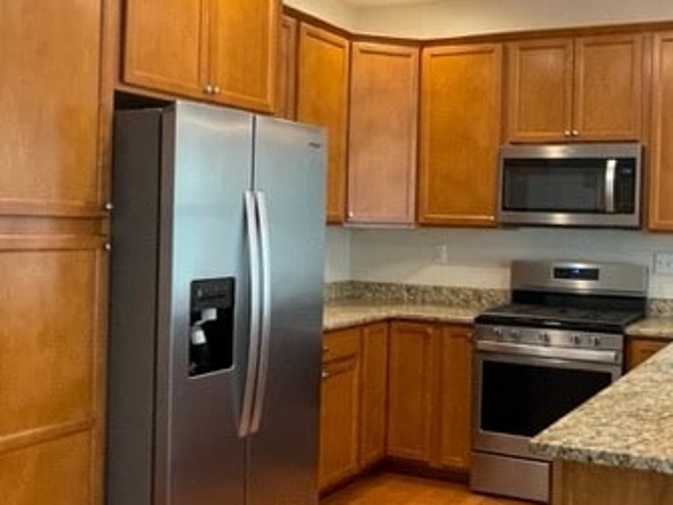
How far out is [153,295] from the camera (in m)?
2.79

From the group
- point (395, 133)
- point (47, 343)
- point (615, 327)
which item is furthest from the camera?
point (395, 133)

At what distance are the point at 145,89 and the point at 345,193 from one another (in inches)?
71.6

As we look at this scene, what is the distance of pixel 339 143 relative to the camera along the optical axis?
15.0 feet

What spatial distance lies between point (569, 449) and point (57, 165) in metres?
1.74

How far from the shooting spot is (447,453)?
441 cm

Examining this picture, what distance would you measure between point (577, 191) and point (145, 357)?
2410 millimetres

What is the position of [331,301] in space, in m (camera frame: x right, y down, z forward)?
(-0.02, 0.29, 5.01)

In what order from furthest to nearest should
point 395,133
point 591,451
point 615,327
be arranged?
point 395,133 → point 615,327 → point 591,451

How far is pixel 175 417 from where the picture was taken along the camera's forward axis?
2798 millimetres

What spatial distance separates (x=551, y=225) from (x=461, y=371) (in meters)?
0.89

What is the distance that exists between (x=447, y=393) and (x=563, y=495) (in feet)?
8.33

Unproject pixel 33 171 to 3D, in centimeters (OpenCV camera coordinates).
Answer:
(-89, -24, 258)

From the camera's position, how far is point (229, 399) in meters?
3.01

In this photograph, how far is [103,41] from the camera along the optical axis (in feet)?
9.07

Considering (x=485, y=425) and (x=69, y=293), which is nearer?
(x=69, y=293)

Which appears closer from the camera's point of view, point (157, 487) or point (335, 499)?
point (157, 487)

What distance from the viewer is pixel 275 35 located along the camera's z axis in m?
3.51

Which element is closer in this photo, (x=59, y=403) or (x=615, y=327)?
(x=59, y=403)

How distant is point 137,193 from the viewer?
2.82m

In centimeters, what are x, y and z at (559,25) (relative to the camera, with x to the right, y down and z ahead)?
(125, -127, 457)

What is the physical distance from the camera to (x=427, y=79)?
4663mm

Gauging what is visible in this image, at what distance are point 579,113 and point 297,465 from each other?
7.39 ft
